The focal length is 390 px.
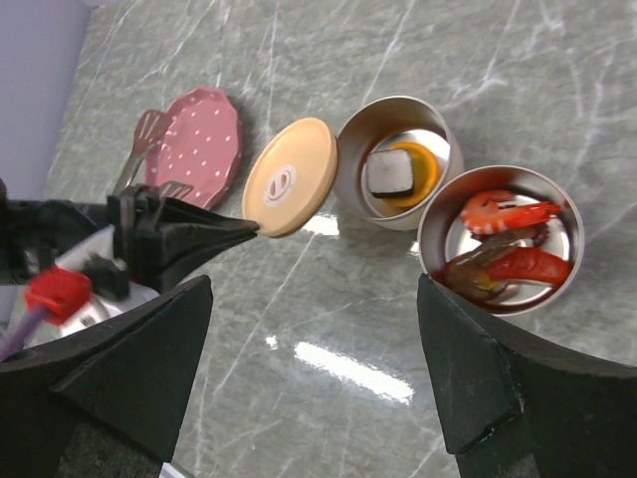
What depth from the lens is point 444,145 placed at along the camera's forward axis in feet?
1.239

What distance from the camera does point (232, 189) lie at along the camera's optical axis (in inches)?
20.84

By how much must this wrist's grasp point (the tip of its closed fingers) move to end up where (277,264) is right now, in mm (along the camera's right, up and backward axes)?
(-53, -14, -323)

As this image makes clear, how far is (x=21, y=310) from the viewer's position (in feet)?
2.614

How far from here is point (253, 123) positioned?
529 mm

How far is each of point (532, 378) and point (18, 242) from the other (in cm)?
28.1

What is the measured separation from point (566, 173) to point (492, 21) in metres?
0.173

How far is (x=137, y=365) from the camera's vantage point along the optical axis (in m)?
0.092

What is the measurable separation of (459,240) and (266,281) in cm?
23.3

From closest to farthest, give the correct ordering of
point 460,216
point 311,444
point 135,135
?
1. point 460,216
2. point 311,444
3. point 135,135

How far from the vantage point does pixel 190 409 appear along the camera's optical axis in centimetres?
50.8

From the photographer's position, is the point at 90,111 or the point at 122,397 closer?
the point at 122,397

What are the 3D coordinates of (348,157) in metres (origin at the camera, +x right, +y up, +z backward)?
(0.023, 0.081, -0.399)

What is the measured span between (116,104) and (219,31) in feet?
0.865

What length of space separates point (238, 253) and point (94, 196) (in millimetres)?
384

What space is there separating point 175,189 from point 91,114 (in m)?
0.356

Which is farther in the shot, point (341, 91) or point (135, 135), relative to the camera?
point (135, 135)

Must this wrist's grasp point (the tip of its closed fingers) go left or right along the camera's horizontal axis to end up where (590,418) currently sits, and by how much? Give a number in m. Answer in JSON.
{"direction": "right", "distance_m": 0.041}

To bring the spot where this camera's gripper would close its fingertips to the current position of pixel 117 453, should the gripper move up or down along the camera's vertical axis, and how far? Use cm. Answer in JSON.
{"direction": "down", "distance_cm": 2.9}

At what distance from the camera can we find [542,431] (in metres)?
0.062

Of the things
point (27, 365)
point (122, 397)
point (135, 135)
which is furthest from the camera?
point (135, 135)

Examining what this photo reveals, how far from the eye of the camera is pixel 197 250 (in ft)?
0.939

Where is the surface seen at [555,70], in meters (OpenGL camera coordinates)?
(0.206, 0.149, -0.347)

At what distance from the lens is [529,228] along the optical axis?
308 mm

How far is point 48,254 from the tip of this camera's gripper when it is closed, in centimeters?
19.0

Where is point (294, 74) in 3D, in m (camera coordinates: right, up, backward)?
(-0.041, 0.211, -0.506)

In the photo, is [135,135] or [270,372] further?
[135,135]
